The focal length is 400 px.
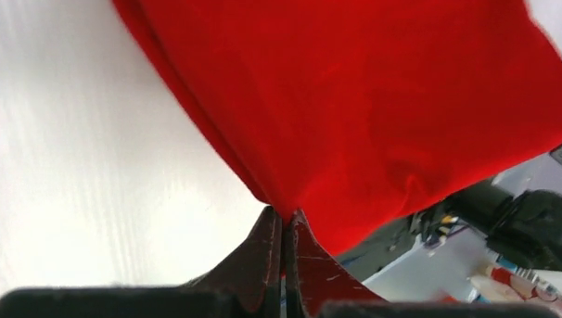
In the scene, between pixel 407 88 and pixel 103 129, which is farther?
pixel 407 88

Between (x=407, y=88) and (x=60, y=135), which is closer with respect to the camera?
(x=60, y=135)

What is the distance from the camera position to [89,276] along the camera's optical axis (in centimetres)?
24.6

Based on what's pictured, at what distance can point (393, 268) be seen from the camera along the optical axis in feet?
1.769

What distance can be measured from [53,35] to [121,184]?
88 mm

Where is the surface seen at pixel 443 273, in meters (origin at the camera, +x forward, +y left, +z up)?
(0.693, -0.285, -0.200)

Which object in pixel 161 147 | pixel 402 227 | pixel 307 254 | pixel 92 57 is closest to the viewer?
pixel 307 254

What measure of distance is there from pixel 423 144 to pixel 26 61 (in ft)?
0.659

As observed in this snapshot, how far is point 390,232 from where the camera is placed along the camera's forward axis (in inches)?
18.63

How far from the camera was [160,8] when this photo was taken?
0.177 meters

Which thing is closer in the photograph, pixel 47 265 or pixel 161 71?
pixel 161 71

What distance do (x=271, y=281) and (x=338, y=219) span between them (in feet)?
0.351

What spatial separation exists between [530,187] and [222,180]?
2.395 ft

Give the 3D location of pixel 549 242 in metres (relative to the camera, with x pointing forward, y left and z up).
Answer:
(0.428, -0.292, -0.091)

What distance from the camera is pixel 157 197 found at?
0.249m

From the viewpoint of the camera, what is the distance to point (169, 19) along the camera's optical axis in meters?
0.179

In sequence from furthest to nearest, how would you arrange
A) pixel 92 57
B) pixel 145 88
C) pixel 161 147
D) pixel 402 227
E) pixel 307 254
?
pixel 402 227 → pixel 161 147 → pixel 145 88 → pixel 92 57 → pixel 307 254

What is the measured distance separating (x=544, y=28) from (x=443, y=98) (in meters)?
0.355

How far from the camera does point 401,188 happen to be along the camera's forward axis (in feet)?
0.692

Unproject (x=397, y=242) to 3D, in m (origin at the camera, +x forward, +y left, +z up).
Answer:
(0.494, -0.144, -0.104)

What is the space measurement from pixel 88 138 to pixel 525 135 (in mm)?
246

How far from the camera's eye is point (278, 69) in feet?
0.669

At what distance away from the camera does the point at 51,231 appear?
21.6cm
